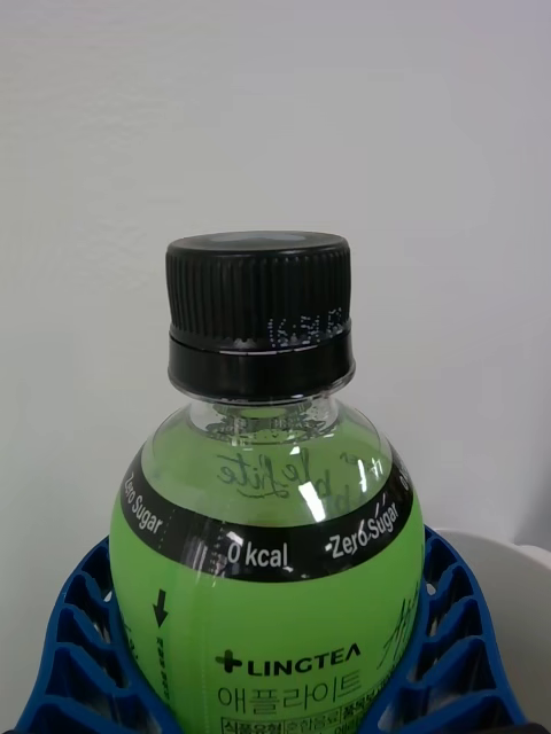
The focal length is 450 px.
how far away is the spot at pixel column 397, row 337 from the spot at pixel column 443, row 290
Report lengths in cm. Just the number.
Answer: 5.9
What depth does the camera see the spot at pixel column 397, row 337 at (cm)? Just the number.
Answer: 35.0
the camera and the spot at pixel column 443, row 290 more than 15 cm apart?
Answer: yes
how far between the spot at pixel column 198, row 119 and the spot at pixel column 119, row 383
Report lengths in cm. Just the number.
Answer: 13.4
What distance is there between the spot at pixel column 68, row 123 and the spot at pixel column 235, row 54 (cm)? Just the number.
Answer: 9.0
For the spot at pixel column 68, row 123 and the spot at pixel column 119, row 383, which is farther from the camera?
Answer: spot at pixel column 119, row 383
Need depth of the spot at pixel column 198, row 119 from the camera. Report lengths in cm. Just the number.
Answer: 21.4
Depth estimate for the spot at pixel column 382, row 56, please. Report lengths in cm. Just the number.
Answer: 26.7
